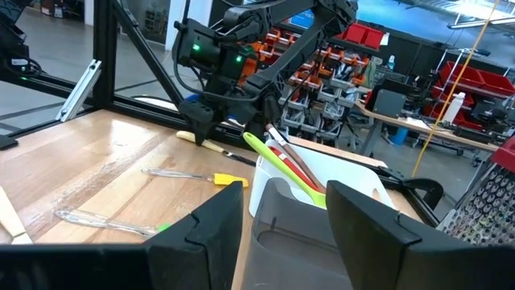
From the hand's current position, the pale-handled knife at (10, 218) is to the left.
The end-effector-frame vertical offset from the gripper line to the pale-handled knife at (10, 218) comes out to 11.3 cm down.
